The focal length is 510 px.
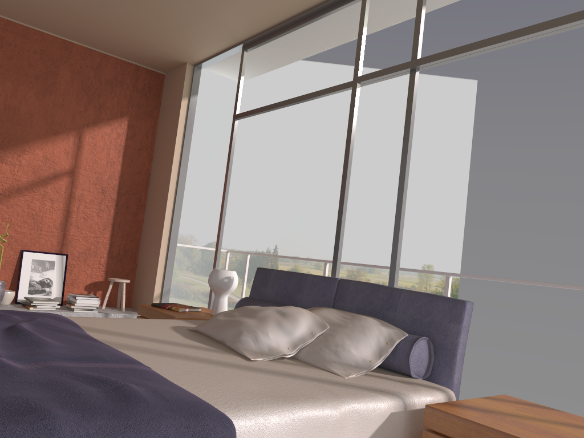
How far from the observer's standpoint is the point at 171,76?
610 centimetres

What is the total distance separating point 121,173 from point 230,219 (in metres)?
16.8

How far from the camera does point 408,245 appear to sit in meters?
22.5

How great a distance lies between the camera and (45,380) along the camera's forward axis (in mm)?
1416

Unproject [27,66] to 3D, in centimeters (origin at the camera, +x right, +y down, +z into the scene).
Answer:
(-277, -160, 530)

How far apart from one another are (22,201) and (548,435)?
523cm

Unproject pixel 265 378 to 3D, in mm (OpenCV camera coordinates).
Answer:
(-99, 600, 1897)

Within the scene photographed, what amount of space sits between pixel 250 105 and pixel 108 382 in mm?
22465

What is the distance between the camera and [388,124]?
23.0 metres

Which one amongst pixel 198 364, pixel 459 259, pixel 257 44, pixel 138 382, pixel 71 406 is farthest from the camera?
pixel 459 259

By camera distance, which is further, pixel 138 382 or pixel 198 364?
pixel 198 364

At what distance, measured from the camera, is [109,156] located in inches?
230

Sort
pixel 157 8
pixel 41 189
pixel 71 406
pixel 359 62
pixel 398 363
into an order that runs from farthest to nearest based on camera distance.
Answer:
pixel 41 189 > pixel 157 8 > pixel 359 62 > pixel 398 363 > pixel 71 406

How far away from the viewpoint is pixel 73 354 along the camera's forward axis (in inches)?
71.3

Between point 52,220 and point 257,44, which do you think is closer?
point 257,44

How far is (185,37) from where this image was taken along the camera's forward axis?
5.15m

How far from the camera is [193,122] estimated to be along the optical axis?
584cm

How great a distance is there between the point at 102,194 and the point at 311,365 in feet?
14.1

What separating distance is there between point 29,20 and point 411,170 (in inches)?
764

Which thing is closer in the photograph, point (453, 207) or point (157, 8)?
point (157, 8)

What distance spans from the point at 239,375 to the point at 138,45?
181 inches

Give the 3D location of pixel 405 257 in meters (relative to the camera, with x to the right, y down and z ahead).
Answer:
(5.05, 1.71, 22.45)

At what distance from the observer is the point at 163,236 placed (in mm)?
5651
